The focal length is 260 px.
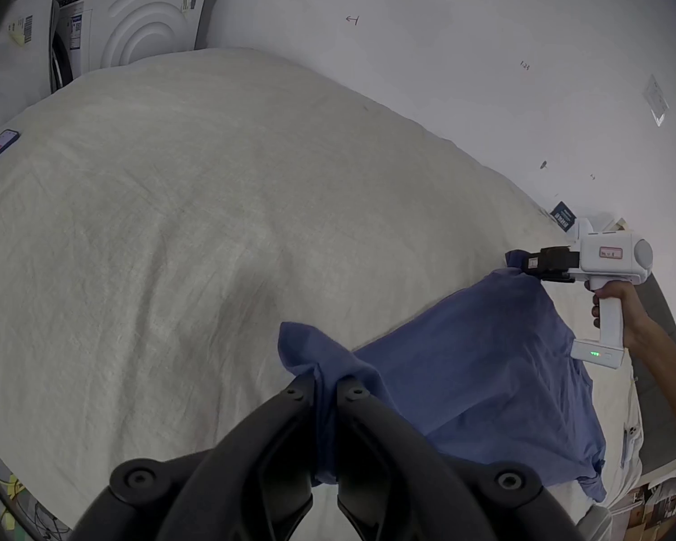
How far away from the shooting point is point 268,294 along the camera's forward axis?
209 millimetres

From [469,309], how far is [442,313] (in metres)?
0.046

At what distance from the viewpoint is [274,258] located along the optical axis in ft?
0.756

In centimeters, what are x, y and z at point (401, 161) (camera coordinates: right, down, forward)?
(13.1, -22.1, 48.0)

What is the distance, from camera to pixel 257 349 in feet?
0.593

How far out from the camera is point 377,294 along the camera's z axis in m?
0.256

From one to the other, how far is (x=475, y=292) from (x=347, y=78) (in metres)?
0.949

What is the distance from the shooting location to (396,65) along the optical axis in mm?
743

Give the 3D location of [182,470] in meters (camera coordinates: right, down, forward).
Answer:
(-0.042, 0.056, 0.047)

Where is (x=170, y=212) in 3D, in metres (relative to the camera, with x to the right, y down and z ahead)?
(-0.163, -0.056, 0.210)

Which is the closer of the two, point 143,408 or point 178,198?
point 143,408

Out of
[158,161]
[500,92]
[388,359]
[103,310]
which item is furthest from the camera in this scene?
[500,92]

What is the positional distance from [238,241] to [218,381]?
4.99 inches

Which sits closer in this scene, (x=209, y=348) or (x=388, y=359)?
(x=209, y=348)

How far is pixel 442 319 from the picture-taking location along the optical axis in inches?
10.17

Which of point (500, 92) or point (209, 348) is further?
point (500, 92)

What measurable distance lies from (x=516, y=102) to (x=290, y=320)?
1.137m

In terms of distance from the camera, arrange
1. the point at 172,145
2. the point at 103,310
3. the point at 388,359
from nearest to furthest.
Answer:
the point at 103,310 → the point at 388,359 → the point at 172,145

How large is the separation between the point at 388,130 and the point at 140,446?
0.732 m

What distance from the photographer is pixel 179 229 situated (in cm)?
20.6

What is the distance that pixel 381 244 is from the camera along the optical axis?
30.1 cm

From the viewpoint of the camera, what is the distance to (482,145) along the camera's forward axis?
2.869ft

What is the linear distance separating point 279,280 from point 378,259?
11.8 cm
